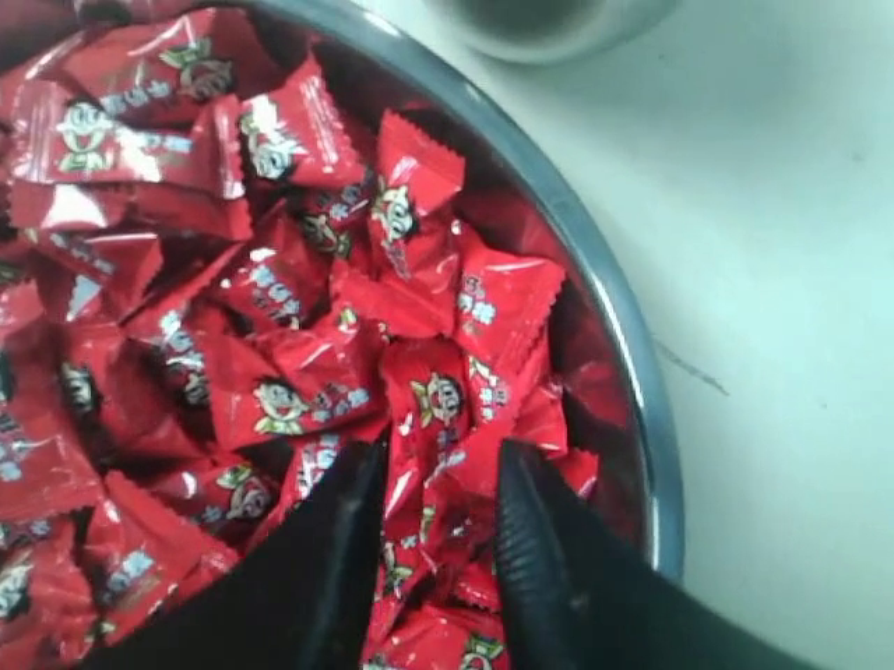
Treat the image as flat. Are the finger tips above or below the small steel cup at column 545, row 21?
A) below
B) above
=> A
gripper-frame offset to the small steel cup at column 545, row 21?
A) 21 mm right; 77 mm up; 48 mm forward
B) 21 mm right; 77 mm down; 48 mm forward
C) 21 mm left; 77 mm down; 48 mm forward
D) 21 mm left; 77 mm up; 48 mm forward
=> A
